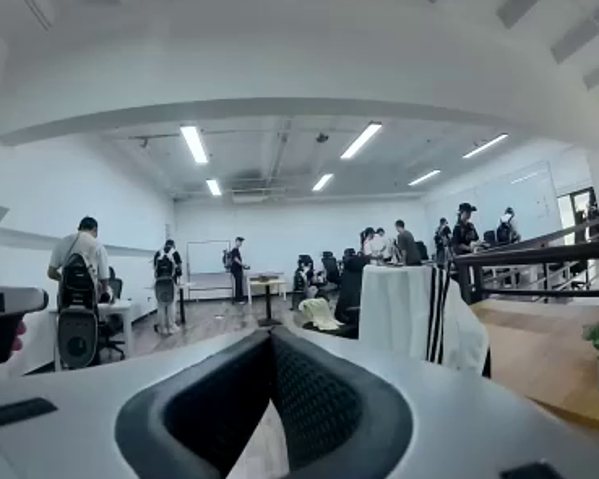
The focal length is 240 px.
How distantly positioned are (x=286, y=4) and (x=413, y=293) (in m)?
2.230

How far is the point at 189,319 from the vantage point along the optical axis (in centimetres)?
448.5

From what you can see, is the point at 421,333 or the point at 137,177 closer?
the point at 421,333

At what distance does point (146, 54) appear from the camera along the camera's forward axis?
1.231 metres

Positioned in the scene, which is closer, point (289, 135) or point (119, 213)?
point (119, 213)

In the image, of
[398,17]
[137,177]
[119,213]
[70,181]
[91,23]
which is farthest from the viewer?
[137,177]

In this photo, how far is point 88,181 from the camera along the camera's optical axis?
269.4 centimetres

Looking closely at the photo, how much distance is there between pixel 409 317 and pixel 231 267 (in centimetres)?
521.2

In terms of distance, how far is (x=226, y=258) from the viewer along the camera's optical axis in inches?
213.90

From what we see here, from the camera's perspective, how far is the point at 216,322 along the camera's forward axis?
4.294 meters

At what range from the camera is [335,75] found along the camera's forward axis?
1.505 metres

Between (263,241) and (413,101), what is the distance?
4441 mm

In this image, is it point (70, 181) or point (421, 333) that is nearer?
point (421, 333)

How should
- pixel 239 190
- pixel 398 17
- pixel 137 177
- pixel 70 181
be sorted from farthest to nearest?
pixel 239 190, pixel 137 177, pixel 70 181, pixel 398 17

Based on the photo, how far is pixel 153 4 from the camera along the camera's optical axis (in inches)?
48.51

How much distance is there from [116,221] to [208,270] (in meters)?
2.395

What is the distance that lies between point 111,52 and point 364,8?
7.058 ft

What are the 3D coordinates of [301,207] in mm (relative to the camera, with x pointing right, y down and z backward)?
(43, -765, -5796)

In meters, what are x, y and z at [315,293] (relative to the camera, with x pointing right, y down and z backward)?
(0.362, 1.182, -5.447)

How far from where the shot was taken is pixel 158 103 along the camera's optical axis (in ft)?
4.082

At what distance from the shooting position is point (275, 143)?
4705 millimetres

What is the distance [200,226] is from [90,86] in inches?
171.08

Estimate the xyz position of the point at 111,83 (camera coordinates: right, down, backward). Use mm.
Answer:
(-1260, -1027, -1174)
